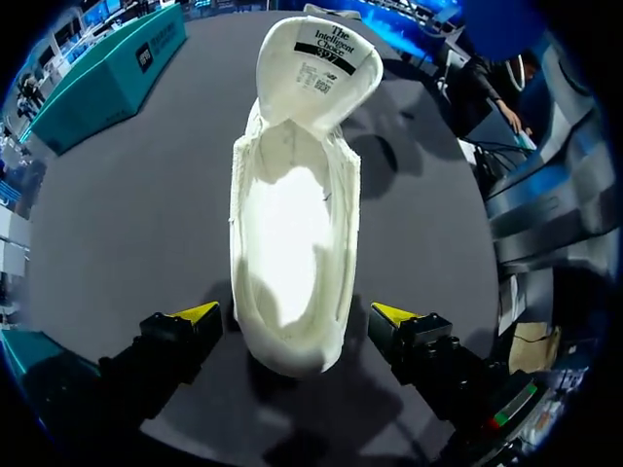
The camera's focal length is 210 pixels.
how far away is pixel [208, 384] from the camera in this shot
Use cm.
Looks like 15.7 cm.

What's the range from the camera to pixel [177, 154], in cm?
About 21.5 cm.

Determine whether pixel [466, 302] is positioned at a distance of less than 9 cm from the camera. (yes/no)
no

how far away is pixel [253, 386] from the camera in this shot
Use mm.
164 mm from the camera.

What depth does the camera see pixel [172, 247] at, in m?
It's 0.188 m away.

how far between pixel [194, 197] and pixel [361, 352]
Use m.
~0.250 m

